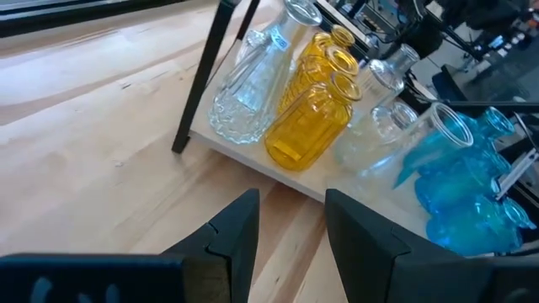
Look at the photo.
The camera sees the shelf plank at (401,209) at a depth of 14.6 in.
In this image, the depth of the blue vase at (476,231) is roughly 12.7 in.
The yellow vase at (304,130) measures 2.2 in across.
The overall length of the yellow vase at (304,130) works out to 4.6 in.
